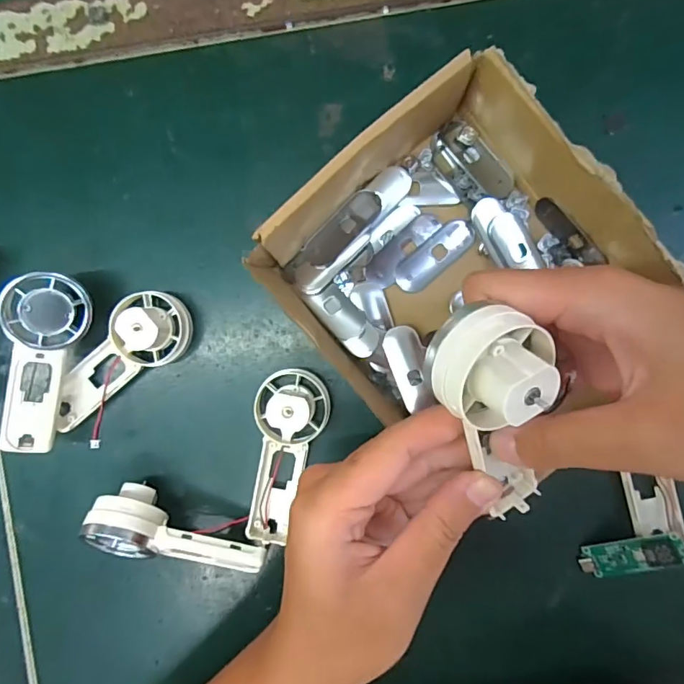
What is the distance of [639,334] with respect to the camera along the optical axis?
145mm

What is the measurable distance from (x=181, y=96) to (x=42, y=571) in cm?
28.0

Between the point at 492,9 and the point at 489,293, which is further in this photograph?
the point at 492,9

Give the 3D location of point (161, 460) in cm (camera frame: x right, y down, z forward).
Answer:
(-10.3, 6.7, 28.2)

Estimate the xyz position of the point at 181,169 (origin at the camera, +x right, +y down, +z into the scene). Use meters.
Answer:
(-0.089, -0.096, 0.272)

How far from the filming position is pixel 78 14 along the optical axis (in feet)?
0.881

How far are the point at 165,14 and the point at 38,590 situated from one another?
0.332 meters

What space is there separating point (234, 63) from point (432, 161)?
12.1cm

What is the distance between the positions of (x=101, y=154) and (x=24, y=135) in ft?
0.142

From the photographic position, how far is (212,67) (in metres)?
0.267

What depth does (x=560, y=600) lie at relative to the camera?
10.56 inches

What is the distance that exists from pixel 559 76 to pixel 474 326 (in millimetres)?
191

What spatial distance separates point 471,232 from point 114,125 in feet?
0.674

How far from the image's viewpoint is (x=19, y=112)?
0.893 feet

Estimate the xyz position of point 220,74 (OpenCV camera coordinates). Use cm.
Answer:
(-6.6, -14.7, 26.8)

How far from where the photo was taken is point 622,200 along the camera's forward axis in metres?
0.210

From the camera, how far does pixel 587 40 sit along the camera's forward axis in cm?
25.8

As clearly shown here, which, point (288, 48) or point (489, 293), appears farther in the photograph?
point (288, 48)

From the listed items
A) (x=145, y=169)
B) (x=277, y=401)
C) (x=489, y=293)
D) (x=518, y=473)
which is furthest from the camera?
(x=145, y=169)

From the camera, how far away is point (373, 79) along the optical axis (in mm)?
264

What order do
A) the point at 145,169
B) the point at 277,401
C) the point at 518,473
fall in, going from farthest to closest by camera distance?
1. the point at 145,169
2. the point at 277,401
3. the point at 518,473

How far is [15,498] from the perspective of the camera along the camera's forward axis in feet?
0.925
